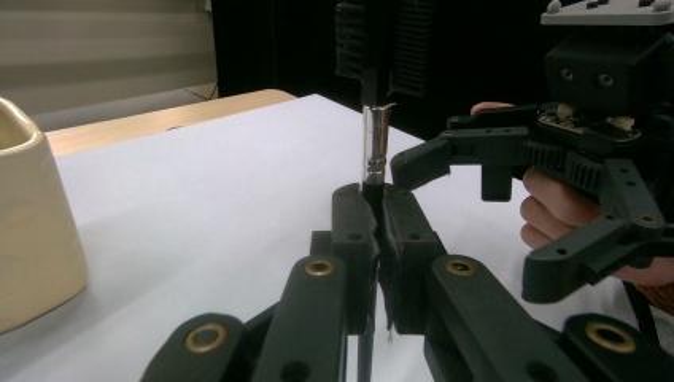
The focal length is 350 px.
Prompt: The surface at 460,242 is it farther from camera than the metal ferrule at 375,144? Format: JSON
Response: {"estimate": true}

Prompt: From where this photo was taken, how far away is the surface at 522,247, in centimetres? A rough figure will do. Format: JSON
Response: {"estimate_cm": 35}

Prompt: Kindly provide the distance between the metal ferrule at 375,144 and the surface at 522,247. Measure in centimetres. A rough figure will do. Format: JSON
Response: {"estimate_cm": 32}

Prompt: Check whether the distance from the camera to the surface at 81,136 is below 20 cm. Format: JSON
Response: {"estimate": false}

